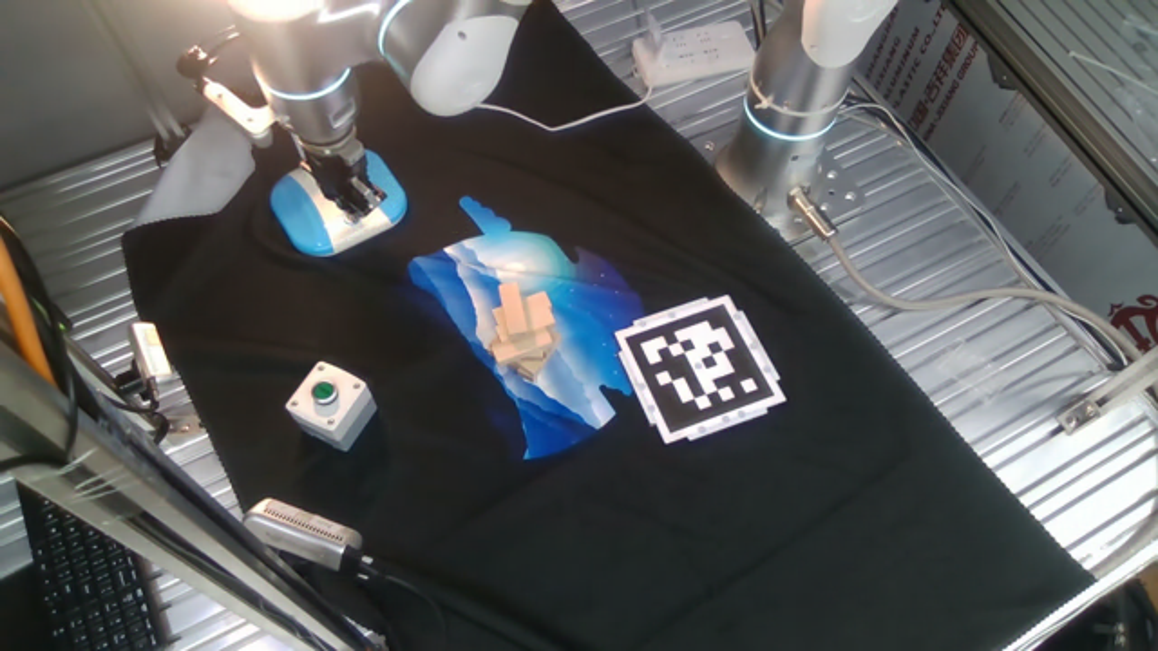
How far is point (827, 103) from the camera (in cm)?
104.1
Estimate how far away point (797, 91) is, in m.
1.018
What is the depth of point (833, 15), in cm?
89.8
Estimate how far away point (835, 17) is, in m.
0.901
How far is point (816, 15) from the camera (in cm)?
90.1
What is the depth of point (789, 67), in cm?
99.6
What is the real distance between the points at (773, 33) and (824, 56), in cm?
7.3
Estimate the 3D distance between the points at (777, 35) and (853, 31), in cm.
9.3
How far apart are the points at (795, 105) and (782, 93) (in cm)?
2.4
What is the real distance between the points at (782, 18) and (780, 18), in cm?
0.6
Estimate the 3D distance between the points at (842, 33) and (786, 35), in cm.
6.9
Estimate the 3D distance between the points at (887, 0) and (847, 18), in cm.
4.8
